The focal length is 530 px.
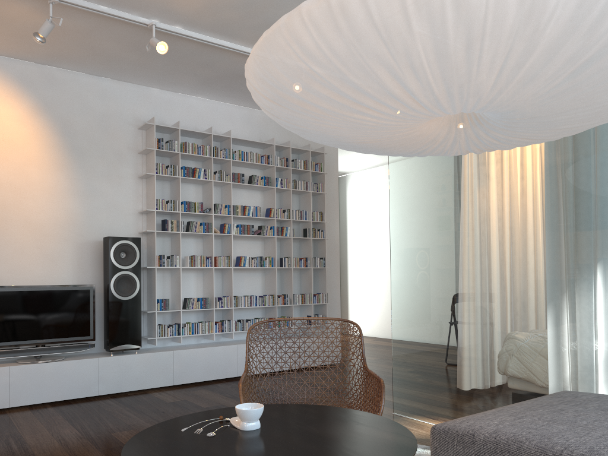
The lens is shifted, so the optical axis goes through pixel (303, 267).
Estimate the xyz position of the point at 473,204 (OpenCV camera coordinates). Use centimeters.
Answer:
(101, -38, 313)

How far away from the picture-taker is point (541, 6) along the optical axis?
116cm

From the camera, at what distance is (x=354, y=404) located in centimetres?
294

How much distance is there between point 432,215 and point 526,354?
1034 mm

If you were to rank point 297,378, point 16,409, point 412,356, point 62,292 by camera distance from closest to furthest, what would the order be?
1. point 412,356
2. point 16,409
3. point 62,292
4. point 297,378

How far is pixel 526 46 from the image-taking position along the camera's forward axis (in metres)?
1.26

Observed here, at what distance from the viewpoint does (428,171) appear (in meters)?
3.41

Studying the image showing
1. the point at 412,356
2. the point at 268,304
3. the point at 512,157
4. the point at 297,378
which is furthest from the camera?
the point at 268,304

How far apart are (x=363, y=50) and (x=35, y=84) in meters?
4.02

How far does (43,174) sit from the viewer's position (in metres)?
4.41

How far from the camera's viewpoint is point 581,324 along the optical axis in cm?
262

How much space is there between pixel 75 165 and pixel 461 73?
4017 millimetres

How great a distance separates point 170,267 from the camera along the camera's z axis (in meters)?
4.81

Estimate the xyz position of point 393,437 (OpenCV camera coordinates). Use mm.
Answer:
(262, 499, 1539)

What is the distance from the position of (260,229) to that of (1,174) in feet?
7.73

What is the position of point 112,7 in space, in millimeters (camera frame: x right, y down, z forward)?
(-1286, -1747, 3527)

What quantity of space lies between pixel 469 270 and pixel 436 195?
0.54 meters

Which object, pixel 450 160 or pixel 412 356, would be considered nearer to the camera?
pixel 450 160

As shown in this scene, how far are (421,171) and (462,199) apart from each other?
39cm

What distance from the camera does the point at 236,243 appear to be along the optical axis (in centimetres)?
548

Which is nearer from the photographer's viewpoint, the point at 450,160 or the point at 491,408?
the point at 491,408

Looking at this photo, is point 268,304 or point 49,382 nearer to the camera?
point 49,382

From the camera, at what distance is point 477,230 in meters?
3.11
